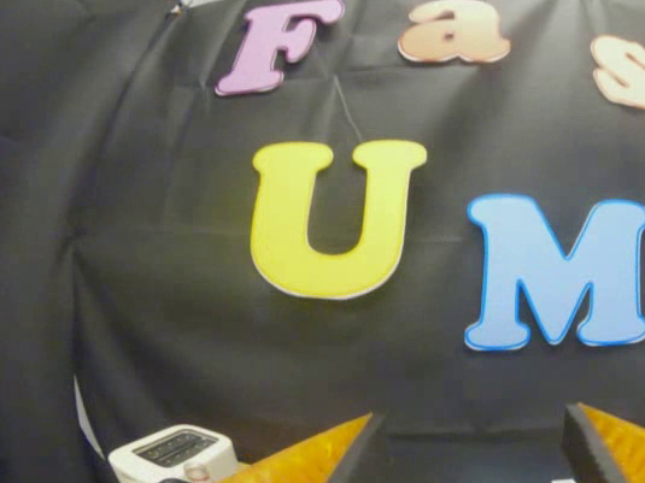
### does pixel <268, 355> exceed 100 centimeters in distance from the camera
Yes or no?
No.

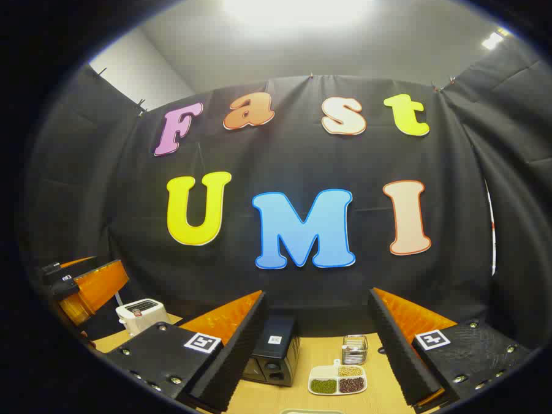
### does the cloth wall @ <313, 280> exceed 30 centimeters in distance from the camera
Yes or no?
Yes.

